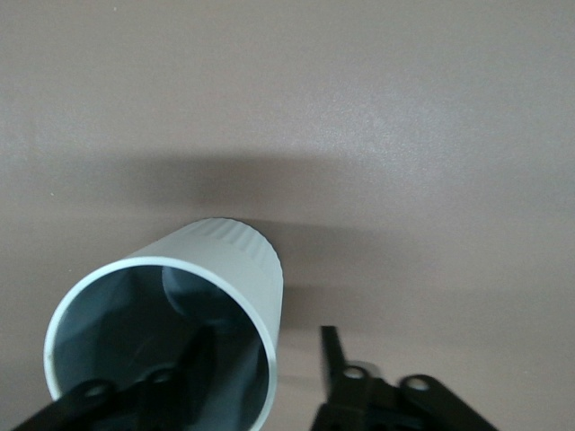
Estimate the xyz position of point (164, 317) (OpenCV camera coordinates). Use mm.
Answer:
(-74, 60, 205)

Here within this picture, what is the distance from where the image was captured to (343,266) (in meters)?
0.208

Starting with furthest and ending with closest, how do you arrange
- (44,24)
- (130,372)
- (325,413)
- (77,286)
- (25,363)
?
(25,363)
(44,24)
(130,372)
(77,286)
(325,413)

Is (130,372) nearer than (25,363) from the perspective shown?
Yes

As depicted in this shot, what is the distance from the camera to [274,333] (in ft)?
0.438

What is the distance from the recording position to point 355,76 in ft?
0.624

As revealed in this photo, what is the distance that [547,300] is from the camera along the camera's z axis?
20.5 centimetres

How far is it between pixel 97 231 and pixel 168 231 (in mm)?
45

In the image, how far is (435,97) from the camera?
19.0cm

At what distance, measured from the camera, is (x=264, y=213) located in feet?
0.674

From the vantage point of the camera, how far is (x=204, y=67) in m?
0.193

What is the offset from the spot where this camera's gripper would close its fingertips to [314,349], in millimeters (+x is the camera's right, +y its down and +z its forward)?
(26, 24, 54)

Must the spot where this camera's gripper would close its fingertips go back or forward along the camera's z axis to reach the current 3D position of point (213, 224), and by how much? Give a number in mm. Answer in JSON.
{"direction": "forward", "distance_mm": 26}

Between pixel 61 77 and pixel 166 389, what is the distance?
18.6cm

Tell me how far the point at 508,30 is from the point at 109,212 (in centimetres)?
24.7

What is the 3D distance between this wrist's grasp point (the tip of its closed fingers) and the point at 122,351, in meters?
0.069

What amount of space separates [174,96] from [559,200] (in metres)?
0.226

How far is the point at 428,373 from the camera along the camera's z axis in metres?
0.216

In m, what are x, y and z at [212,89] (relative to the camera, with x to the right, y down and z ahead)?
(-0.044, -0.072, 0.195)

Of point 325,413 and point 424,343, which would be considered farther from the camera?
point 424,343

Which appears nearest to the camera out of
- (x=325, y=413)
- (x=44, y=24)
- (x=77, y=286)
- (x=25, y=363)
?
(x=325, y=413)

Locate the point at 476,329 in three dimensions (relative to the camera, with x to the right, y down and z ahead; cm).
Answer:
(11.4, 6.9, 21.0)

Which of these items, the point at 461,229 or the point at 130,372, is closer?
the point at 130,372

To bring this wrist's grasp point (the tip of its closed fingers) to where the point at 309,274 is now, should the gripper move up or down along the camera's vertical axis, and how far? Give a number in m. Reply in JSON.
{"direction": "up", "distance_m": 0.025}

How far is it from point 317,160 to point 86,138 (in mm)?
136

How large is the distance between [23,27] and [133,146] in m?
0.088

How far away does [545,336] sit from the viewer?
20.9cm
